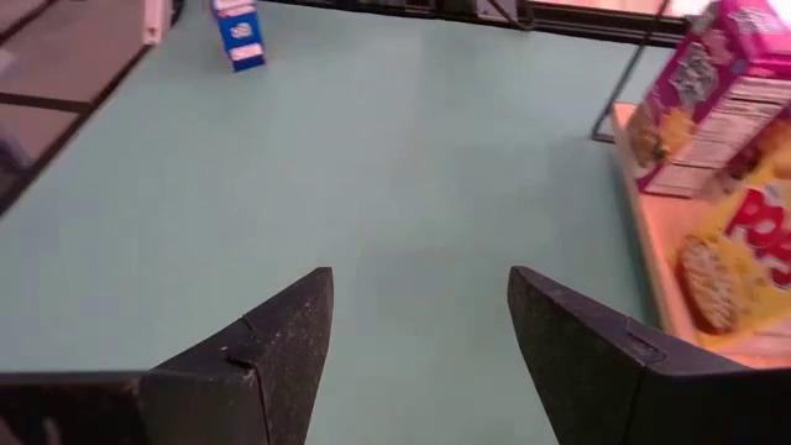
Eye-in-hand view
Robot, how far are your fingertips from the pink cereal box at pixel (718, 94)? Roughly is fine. 26 cm.
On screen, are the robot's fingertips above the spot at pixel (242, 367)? Yes.
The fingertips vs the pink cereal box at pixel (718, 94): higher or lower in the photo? Lower.
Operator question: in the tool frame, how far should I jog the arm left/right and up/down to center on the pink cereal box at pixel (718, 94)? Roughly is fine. 19 cm to the right, 4 cm up.
